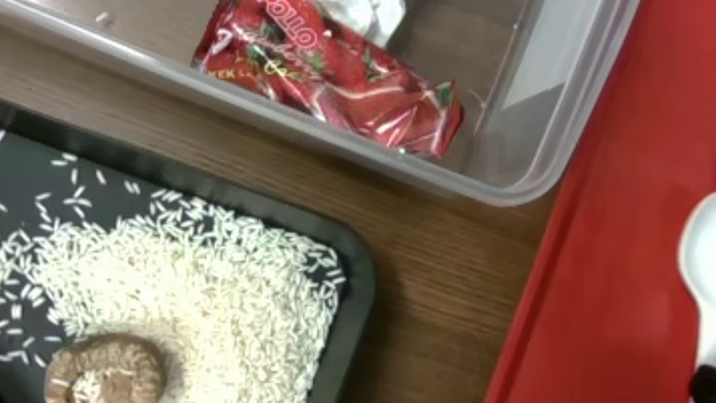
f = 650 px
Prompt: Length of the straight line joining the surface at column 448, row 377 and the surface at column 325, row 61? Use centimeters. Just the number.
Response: 15.1

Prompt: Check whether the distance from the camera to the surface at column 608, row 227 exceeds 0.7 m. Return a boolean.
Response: false

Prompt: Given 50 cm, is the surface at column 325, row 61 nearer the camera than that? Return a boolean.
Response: true

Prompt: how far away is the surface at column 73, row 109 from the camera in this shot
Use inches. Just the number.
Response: 11.5

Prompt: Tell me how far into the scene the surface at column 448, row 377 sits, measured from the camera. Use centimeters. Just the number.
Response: 29.5

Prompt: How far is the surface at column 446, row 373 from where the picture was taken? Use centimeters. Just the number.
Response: 29.5

